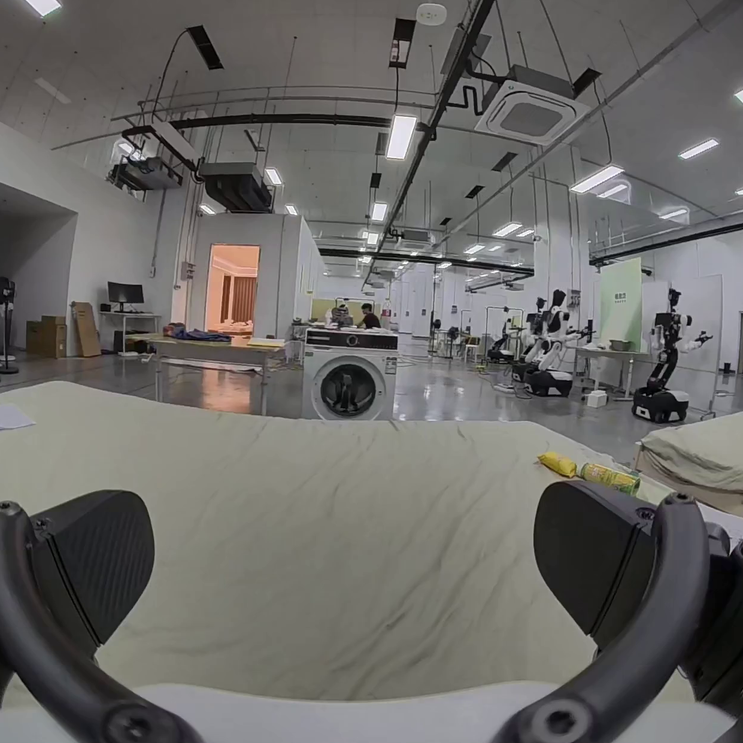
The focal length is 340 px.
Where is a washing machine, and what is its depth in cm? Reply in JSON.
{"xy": [350, 366], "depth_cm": 216.9}
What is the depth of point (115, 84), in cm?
465.4
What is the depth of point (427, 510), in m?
0.572
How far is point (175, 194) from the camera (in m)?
6.215
